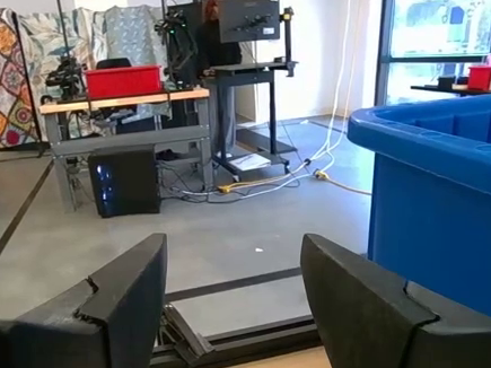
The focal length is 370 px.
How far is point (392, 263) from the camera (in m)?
0.237
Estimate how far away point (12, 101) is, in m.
4.713
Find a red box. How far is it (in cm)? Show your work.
Location: (114, 82)
Edges: (86, 85), (159, 79)
Size in the image = √((159 − 86)² + (85 − 79)²) = 73 px
Physical size ≈ 53.1 cm
Depth = focal length × physical size / size in the image = 370 × 53.1 / 73 = 269.1 cm
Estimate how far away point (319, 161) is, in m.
3.677
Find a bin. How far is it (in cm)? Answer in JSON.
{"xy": [465, 219], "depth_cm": 17.7}
